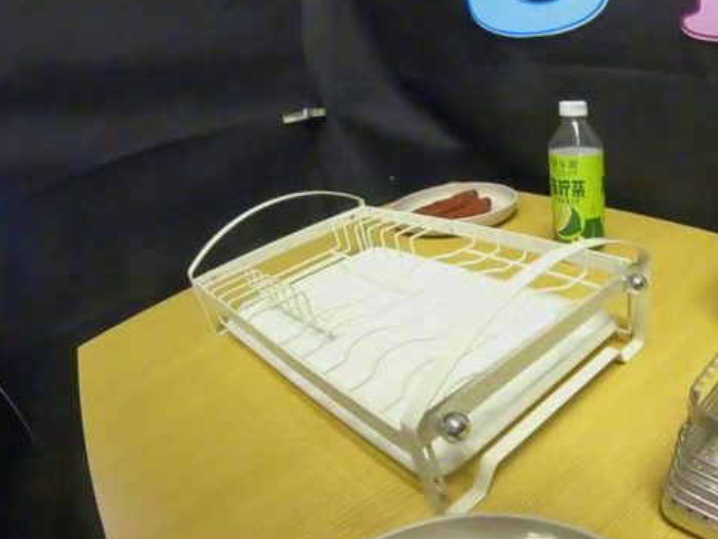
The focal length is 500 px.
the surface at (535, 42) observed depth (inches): 29.1
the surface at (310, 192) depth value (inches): 49.2
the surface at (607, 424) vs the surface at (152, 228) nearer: surface at (607, 424)
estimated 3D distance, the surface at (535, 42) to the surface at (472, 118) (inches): 8.9
